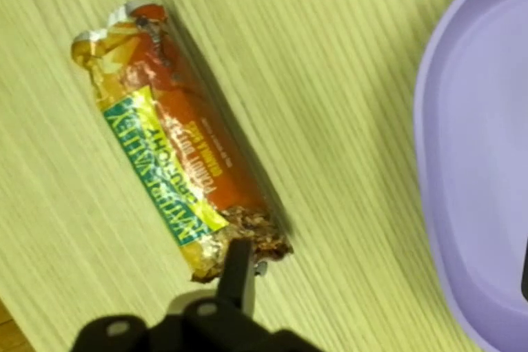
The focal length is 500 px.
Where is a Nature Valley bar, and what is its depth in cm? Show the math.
Pixel: (169, 136)
Edge pixels: (133, 168), (221, 122)
Apparent size = sqrt((221 - 133)^2 + (168 - 122)^2) = 99 px
True size ≈ 4.2 cm
Depth = focal length * true size / apparent size = 500 * 4.2 / 99 = 21.2 cm
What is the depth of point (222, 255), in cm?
22.1
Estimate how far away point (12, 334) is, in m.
1.09
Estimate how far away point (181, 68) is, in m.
0.21
